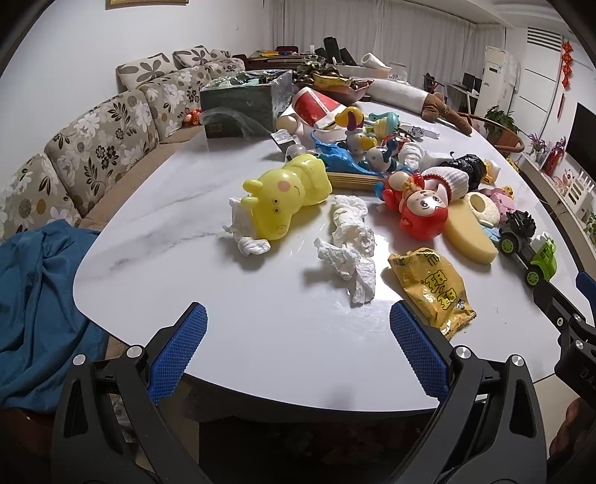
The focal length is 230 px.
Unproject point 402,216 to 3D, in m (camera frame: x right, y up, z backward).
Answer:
(0.100, 0.024, -0.206)

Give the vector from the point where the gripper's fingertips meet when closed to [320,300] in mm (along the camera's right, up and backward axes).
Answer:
(16, -10, -41)

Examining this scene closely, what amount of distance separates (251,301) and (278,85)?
35.7 centimetres

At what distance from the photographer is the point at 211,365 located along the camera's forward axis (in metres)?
0.14

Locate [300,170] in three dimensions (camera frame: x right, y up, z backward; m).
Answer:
(0.001, 0.065, -0.204)

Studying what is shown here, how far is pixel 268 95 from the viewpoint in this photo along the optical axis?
31.2 centimetres

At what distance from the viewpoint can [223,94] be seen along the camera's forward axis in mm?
312

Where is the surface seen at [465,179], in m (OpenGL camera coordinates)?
(0.202, 0.076, -0.217)

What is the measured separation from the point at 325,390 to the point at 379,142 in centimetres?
38.8

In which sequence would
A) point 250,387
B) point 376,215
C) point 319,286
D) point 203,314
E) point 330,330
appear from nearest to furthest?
point 203,314 < point 250,387 < point 330,330 < point 319,286 < point 376,215

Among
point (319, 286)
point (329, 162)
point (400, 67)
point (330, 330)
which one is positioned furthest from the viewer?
point (400, 67)

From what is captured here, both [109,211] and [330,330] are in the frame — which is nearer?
[330,330]

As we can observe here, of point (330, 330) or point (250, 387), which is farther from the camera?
point (330, 330)

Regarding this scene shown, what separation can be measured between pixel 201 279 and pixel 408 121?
1.942 ft

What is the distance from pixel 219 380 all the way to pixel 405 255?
171 millimetres

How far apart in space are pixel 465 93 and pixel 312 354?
180.82 inches

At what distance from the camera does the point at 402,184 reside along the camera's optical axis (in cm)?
21.1

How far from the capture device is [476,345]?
13.6 cm

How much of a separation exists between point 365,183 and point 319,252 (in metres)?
0.13

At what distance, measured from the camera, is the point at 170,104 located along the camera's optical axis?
1.26 meters

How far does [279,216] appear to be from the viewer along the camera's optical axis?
188 mm

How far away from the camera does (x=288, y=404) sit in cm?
12.0

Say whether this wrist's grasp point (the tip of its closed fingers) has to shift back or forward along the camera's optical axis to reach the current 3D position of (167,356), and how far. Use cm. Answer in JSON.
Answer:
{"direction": "back", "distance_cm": 6.2}

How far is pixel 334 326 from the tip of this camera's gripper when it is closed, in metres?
0.05

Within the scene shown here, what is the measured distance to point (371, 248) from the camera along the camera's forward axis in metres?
0.18

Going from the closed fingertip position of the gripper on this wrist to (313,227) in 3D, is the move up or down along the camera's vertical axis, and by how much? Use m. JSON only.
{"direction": "up", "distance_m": 0.049}

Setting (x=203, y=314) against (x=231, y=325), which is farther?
(x=231, y=325)
